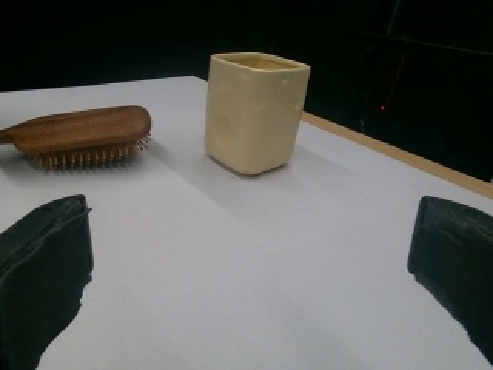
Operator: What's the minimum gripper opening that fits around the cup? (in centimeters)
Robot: Approximately 9.7 cm.
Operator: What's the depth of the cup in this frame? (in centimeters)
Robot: Approximately 31.1 cm.
